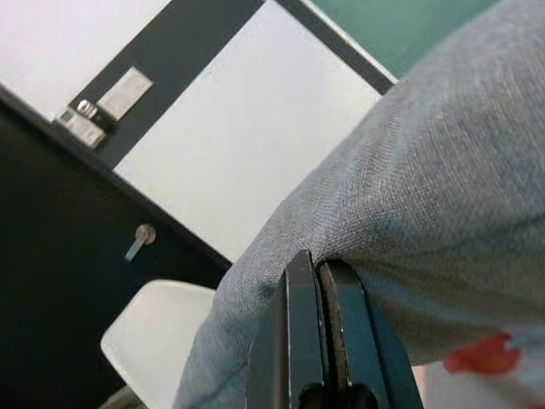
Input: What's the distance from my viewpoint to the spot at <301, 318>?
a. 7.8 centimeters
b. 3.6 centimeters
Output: a
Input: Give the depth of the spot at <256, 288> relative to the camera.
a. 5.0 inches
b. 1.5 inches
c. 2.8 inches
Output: a
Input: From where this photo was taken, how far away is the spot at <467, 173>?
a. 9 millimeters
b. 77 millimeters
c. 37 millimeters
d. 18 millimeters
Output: b
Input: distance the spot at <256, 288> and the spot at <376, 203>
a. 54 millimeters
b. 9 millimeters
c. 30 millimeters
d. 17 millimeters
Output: a
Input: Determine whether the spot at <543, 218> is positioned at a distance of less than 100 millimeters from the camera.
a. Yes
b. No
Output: a
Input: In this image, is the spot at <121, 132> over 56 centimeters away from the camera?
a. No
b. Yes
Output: b
